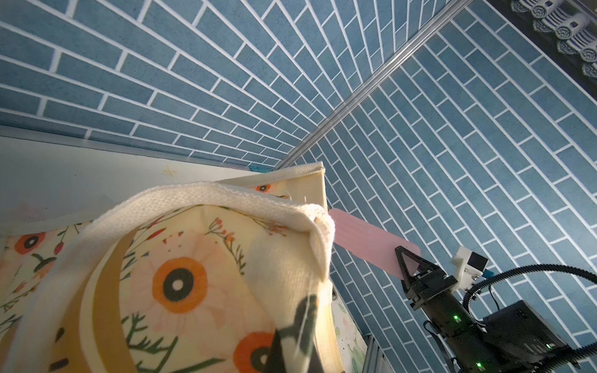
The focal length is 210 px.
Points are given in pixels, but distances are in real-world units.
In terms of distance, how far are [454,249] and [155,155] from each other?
2.878 feet

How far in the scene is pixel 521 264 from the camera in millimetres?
589

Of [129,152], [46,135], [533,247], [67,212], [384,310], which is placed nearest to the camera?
[67,212]

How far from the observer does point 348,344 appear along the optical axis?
25.78 inches

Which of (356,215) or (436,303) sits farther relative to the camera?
(356,215)

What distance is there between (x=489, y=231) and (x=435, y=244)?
0.14m

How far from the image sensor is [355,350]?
0.67m

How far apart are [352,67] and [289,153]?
0.36 meters

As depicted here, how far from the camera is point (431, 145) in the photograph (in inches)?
26.45

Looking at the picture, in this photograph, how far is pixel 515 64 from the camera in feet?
1.90

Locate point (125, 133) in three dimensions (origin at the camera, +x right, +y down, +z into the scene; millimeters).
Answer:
(-330, -124, 414)

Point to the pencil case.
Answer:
[364,236]

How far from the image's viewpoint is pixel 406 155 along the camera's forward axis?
2.316 feet

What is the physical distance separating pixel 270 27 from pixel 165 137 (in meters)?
0.31

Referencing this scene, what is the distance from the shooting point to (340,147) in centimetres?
80.4

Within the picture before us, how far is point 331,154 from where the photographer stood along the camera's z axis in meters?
0.82

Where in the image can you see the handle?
[210,196]

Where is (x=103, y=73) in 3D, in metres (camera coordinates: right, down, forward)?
(-0.281, -0.178, 0.312)

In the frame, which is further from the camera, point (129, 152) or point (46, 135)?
point (129, 152)
